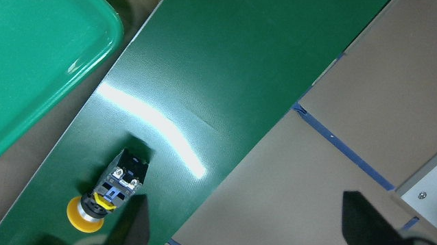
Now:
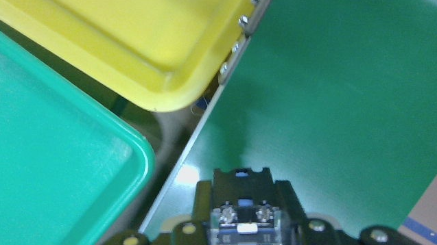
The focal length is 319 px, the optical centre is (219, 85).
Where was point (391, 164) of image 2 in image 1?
[294, 55]
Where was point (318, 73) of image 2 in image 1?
out of view
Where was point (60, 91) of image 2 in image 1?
out of view
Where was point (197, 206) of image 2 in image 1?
on the gripper
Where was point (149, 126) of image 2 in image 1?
[123, 11]
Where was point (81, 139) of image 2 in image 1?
[65, 11]
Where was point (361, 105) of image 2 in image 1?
[279, 5]
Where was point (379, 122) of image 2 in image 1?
[290, 20]
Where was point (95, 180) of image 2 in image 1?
[72, 48]
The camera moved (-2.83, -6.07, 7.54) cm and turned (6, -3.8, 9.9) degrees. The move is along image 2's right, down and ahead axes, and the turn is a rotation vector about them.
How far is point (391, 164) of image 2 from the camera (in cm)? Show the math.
In image 1: (294, 55)
Lens distortion: small
With the camera's turn undone = (294, 55) rotated by (-6, 3.8, -9.9) degrees = (313, 74)
Parallax in y = 74 − 164 = -90 px
Pixels from centre = 74 − 85 = -11 px
Depth = (focal length × move down − pixels from centre × move ahead) ÷ parallax = (319 × (-6.07) − (-11) × 7.54) ÷ (-90) = (-1936.33 − (-82.94)) ÷ (-90) = -1853.39 ÷ (-90) = 20.6 cm
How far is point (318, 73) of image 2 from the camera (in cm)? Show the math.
In image 1: out of view, so can't triangulate
Estimated depth ≈ 19.2 cm
